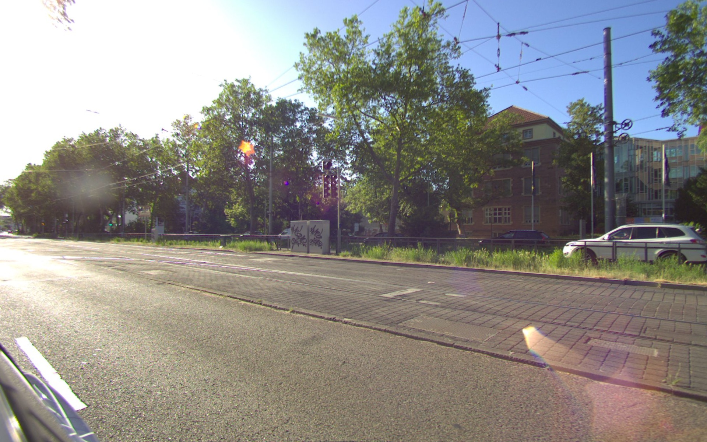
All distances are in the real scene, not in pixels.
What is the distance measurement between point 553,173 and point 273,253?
158ft

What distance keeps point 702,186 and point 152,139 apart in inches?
3002

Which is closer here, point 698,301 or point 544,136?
point 698,301

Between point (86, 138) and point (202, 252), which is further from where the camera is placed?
point (86, 138)

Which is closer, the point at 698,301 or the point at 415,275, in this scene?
the point at 698,301

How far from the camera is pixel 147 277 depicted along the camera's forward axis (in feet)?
32.8

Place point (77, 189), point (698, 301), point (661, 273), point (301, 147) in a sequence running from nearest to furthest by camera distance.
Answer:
point (698, 301) < point (661, 273) < point (301, 147) < point (77, 189)

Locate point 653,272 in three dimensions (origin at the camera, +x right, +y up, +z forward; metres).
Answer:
(7.59, -1.27, 9.14)

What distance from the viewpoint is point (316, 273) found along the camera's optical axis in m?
10.8

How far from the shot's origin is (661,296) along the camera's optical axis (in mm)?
7129

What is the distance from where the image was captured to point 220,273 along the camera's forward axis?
1057 cm

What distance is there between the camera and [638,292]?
7.52m

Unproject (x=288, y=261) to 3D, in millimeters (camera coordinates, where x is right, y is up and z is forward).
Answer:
(-2361, -1626, 14635)

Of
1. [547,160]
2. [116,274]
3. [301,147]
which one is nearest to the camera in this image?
[116,274]

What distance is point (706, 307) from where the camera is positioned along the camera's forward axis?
19.7 feet

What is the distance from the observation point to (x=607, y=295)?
7.08m

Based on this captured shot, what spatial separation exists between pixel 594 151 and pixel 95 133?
74713mm

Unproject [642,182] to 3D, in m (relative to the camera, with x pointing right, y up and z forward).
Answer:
(48.89, 6.08, 61.00)

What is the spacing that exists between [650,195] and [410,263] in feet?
225

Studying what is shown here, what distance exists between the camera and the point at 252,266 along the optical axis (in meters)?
12.9

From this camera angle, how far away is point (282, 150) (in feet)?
123

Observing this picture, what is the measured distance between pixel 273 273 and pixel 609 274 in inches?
350

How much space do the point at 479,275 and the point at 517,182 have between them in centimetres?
5131
